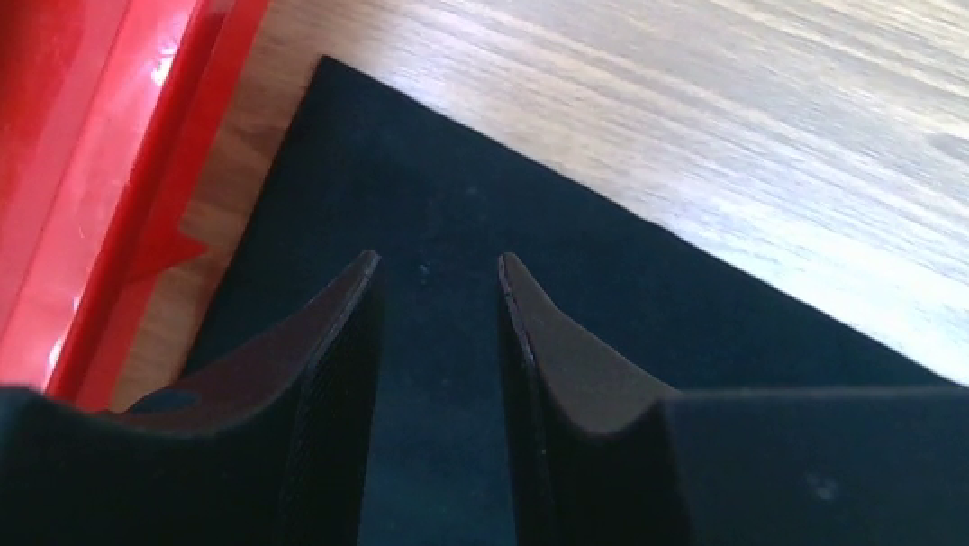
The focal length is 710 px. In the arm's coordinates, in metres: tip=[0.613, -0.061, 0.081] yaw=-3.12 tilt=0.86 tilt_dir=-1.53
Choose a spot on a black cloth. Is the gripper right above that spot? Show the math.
Black cloth: pixel (375, 172)
Where the gripper would land: (448, 244)
Error right in the image ≈ -0.021 m
Error up in the image ≈ 0.020 m
Image right, in the arm's axes = (cos(yaw), sin(yaw)) = (cos(-3.12), sin(-3.12)) = (-1.000, -0.022)
Image up, in the arm's axes = (-sin(yaw), cos(yaw)) = (0.022, -1.000)
Move = error right × image right + error up × image up = -0.021 × (-1.000, -0.022) + 0.020 × (0.022, -1.000) = (0.021, -0.020) m
New position = tip + move = (0.613, -0.061) + (0.021, -0.020) = (0.634, -0.081) m
Distance to move = √(0.021² + (-0.020)²) = 0.029 m
Lined up (within 0.02 m)? 0.029 ≥ 0.02, so no
